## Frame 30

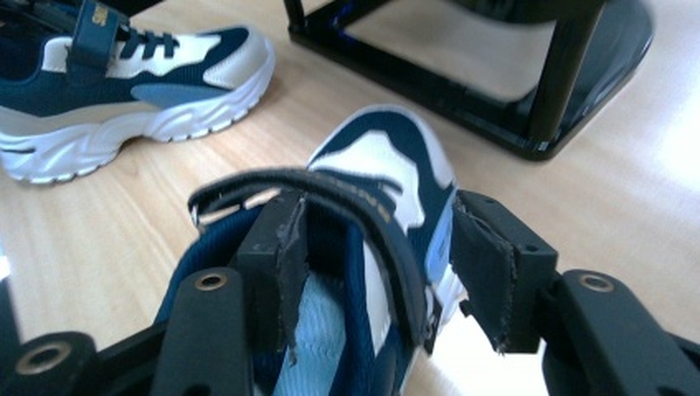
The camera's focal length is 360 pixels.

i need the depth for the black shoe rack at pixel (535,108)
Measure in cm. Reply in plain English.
Its depth is about 19.7 cm.
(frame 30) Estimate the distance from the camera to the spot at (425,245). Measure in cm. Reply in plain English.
13.7 cm from the camera.
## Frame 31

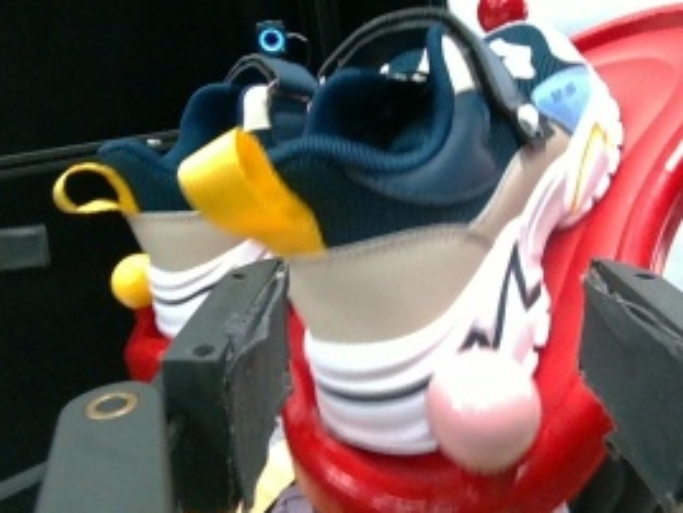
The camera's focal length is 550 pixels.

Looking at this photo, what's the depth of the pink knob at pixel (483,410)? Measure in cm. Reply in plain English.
It's 13.5 cm away.
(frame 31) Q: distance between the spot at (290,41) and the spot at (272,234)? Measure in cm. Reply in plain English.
Just about 135.2 cm.
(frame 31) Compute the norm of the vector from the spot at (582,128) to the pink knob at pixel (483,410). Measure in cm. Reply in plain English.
Estimated: 13.0 cm.
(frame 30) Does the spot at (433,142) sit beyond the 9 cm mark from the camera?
Yes
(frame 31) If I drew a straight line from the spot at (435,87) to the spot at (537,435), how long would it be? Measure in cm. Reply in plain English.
approx 11.0 cm
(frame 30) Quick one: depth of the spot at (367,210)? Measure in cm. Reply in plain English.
Around 9.5 cm.
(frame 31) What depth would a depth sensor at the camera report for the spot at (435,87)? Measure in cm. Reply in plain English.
17.7 cm or so.
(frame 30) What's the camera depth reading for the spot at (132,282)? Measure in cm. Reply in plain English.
Somewhere near 21.3 cm.
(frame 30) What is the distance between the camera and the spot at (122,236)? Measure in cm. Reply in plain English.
Roughly 23.6 cm.
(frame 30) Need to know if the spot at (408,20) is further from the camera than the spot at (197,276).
Yes
